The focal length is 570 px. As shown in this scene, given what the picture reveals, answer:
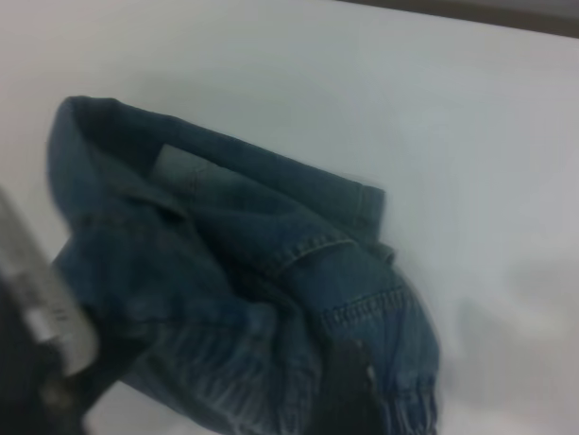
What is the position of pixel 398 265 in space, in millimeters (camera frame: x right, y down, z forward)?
(77, 34, 410)

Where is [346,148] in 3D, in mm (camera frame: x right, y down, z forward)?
(43, -52, 434)

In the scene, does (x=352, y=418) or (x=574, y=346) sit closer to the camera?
(x=352, y=418)

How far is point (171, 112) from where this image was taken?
1.556 feet

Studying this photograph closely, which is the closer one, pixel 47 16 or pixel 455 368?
pixel 455 368

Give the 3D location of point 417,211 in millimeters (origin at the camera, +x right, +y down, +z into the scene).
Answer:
(92, -4, 413)

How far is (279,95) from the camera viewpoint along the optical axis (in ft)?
1.49

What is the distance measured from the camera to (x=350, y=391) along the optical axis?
0.10 meters

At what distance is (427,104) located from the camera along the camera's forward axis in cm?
42.5

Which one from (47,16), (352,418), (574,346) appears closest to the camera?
(352,418)

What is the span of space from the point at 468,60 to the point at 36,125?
14.13 inches

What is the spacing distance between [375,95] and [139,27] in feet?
0.70

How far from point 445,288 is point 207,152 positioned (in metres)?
0.20

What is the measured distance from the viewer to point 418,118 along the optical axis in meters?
0.42

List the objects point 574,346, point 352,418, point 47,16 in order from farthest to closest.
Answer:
point 47,16
point 574,346
point 352,418

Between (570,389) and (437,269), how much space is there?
111mm

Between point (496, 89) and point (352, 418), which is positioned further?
point (496, 89)

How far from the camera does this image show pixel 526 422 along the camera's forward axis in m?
0.37

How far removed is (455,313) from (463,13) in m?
0.22

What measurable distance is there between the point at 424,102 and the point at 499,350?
18.2cm

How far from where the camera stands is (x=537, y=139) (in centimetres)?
40.2

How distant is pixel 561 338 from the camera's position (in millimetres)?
377

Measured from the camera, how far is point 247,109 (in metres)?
0.46
